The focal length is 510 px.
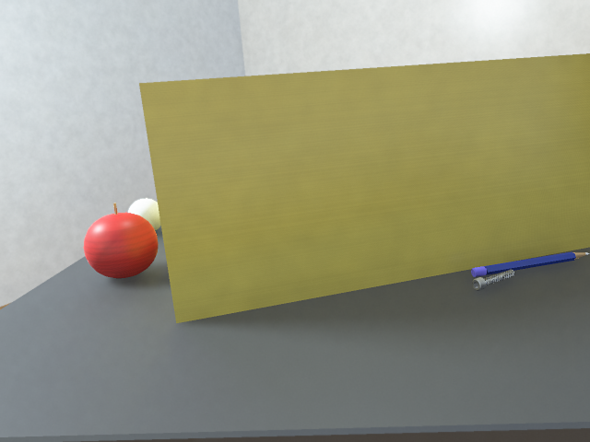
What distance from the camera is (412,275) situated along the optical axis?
1.376ft

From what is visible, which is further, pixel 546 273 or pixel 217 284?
pixel 546 273

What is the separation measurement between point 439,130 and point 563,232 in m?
0.16

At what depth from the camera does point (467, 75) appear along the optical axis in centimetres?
39.3

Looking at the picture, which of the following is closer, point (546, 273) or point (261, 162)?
point (261, 162)

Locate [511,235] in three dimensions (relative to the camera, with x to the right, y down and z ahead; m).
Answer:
(0.186, 0.012, 0.434)

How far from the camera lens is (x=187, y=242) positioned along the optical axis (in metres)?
0.37

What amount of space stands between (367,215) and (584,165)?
0.20 metres

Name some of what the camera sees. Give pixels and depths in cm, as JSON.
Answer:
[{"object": "bolt", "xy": [483, 283], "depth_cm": 38.3}, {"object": "pencil", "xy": [525, 263], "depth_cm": 41.8}]

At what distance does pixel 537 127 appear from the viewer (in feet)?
1.37

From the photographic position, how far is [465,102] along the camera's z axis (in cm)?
39.7

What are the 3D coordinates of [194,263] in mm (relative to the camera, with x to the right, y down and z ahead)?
(-72, 31, 374)

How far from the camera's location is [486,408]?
0.815 ft

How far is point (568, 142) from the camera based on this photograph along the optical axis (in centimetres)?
42.8

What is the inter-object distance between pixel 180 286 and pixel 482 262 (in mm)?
250

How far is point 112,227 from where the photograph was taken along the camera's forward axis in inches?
18.27

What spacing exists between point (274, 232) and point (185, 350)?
0.10 metres
